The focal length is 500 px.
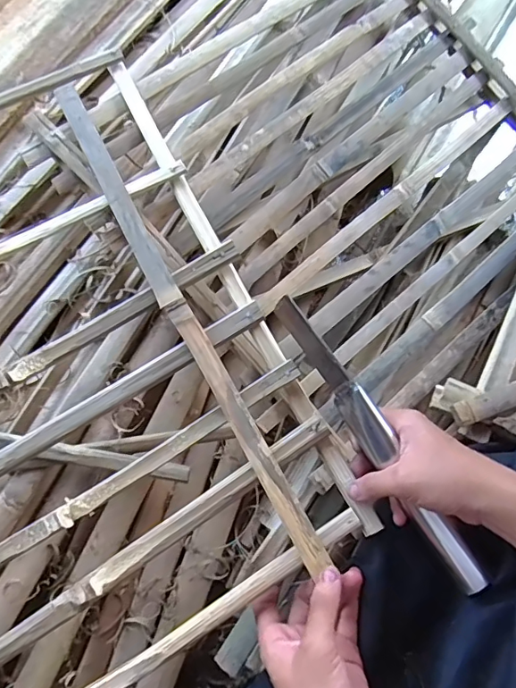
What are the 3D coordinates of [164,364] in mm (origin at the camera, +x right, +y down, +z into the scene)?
(-80, 18, 434)

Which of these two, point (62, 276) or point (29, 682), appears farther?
point (62, 276)

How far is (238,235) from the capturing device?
1.668 feet

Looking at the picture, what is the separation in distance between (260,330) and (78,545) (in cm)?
25.5

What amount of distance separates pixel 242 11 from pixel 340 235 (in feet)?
1.119

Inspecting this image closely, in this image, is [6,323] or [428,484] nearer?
[428,484]

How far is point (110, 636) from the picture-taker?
1.476ft

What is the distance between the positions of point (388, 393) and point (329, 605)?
0.229 meters

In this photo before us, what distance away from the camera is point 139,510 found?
0.478 m

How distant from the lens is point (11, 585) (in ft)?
1.409

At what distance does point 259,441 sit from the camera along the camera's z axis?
404mm

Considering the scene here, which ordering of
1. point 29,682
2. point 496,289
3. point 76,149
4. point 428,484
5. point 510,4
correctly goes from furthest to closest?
point 510,4 → point 496,289 → point 76,149 → point 29,682 → point 428,484

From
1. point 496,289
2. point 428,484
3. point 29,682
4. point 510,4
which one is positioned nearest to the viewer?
point 428,484

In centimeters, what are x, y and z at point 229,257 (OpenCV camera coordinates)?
(-2.6, -7.9, 46.3)

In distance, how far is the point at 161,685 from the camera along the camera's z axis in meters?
0.449

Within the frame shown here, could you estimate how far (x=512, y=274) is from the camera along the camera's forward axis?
0.584 metres

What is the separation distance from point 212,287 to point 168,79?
23.7 centimetres

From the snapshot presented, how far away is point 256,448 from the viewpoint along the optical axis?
1.319 feet

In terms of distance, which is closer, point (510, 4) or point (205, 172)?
point (205, 172)

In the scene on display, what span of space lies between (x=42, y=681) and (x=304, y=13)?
0.789 m

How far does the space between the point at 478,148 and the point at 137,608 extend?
629 millimetres

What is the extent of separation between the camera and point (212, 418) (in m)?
0.417

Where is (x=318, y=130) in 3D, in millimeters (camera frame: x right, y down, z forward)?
(67, -238, 560)
